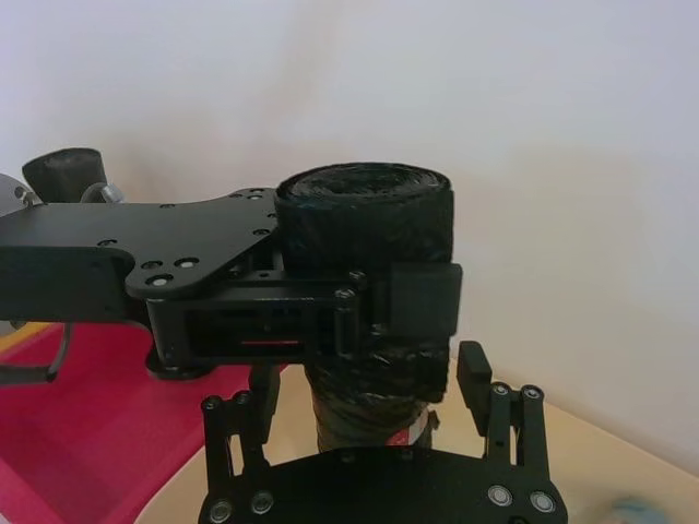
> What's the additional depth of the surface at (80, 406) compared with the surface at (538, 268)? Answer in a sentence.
Depth-wise, the surface at (80, 406) exceeds the surface at (538, 268) by 3.0 inches.
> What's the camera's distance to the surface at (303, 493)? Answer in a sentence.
The camera sees the surface at (303, 493) at a depth of 3.9 inches.
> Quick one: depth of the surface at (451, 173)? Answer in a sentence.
The estimated depth of the surface at (451, 173) from the camera is 11.1 inches.
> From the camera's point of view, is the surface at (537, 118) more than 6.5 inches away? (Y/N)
Y
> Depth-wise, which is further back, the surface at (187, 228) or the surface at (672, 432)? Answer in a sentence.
Comparing the surface at (187, 228) with the surface at (672, 432), the object at greater depth is the surface at (672, 432).
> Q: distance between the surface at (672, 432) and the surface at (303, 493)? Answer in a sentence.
The real-world distance between the surface at (672, 432) and the surface at (303, 493) is approximately 11.8 inches.
